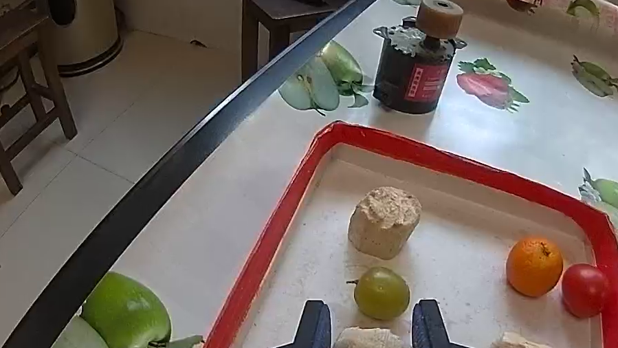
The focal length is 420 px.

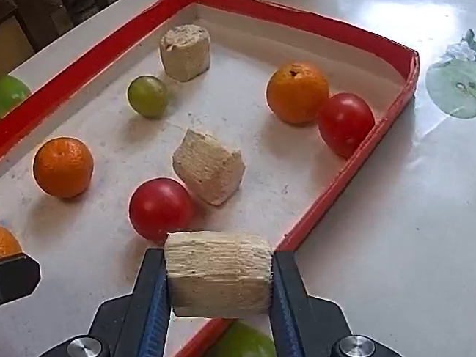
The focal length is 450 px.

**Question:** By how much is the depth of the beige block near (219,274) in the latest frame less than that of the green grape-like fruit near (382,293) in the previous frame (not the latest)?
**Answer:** 93 millimeters.

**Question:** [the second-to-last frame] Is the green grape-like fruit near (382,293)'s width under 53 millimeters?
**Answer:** Yep.

